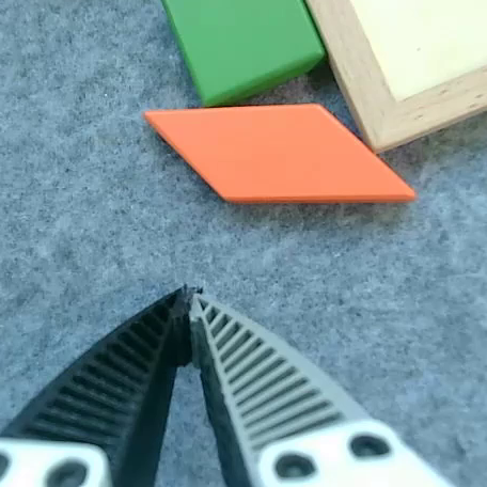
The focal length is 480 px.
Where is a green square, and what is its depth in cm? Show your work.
Position in the image: (245, 30)
Edge pixels: (183, 52), (305, 3)
Span in pixels = sqrt((305 - 183)^2 + (52 - 3)^2) = 131 px
Physical span: about 3.4 cm
Distance from the camera = focal length * physical span / span in pixels = 480 * 3.4 / 131 = 12.5 cm
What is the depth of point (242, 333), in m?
0.107
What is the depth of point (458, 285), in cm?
12.4
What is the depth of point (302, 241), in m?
0.132
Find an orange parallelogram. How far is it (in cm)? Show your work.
Position in the image: (289, 153)
Edge pixels: (279, 106), (279, 201)
Span in pixels = 201 - 106 = 95 px
Physical span: about 2.5 cm
Distance from the camera = focal length * physical span / span in pixels = 480 * 2.5 / 95 = 12.6 cm
